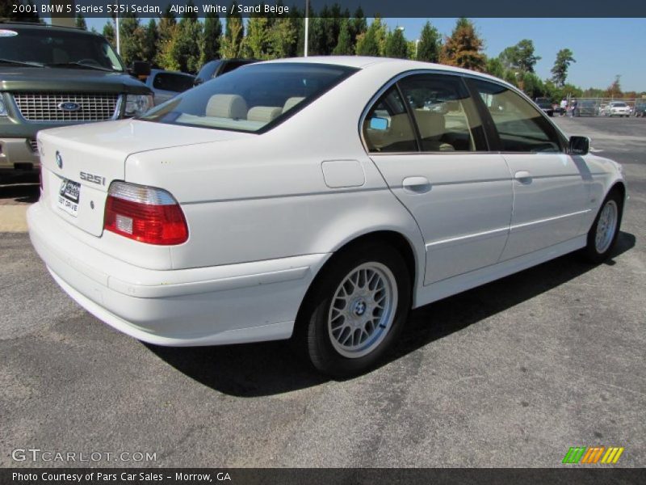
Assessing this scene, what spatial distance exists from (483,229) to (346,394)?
1401mm

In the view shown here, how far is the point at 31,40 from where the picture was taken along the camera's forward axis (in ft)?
22.8

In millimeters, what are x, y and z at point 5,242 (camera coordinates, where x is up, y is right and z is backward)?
(-4, -2906, -5035)

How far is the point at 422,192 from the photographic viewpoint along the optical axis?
305 cm

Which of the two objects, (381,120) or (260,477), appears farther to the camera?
(381,120)

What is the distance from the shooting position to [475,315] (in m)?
3.95

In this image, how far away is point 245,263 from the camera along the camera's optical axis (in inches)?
94.5

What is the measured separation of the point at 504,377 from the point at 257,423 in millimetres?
1428

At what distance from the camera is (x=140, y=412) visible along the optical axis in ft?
8.58

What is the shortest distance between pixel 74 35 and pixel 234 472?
697 centimetres

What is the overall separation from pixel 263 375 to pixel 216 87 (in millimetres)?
1796

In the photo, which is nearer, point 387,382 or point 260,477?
point 260,477

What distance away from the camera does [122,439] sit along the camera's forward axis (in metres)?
2.42

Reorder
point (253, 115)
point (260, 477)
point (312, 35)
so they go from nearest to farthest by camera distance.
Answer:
point (260, 477)
point (253, 115)
point (312, 35)

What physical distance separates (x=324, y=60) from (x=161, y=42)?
41647 mm

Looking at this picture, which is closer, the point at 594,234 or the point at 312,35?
the point at 594,234

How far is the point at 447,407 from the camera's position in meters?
2.79

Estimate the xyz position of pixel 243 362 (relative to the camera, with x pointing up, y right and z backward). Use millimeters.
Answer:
(-686, -455, -3148)

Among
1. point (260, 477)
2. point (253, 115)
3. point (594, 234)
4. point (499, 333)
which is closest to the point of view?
point (260, 477)

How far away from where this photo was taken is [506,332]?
3.68 meters

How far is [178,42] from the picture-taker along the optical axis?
38.6m

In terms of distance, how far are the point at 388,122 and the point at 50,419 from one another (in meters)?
2.24

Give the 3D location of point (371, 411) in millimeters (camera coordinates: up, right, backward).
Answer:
(-834, 238, -2729)
